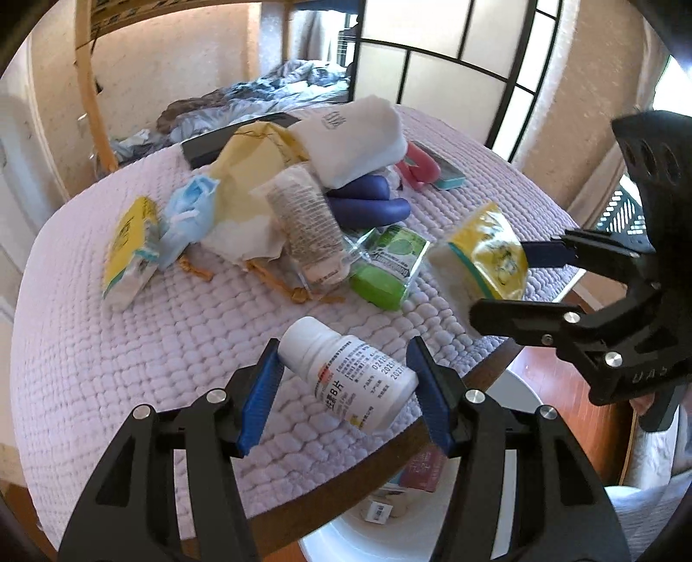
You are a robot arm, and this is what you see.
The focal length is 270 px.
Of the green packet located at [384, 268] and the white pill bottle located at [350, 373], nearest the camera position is the white pill bottle.
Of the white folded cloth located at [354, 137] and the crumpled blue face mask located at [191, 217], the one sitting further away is the white folded cloth.
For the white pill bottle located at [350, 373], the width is 2.9 cm.
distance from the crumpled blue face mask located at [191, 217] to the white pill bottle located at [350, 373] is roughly 12.6 cm
